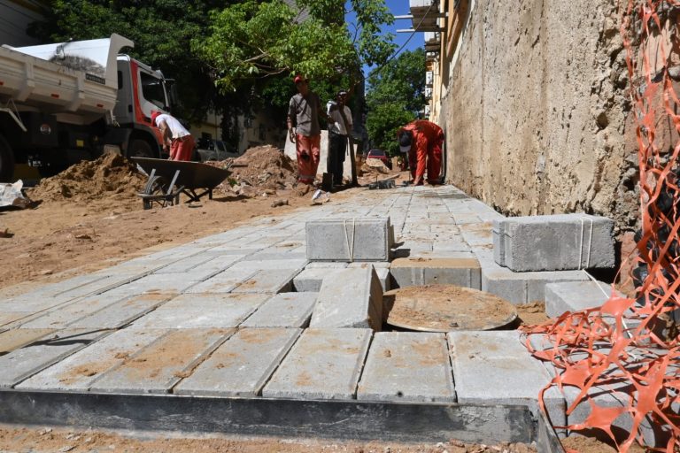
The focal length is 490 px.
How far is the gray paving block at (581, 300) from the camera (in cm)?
217.4
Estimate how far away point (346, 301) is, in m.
2.15
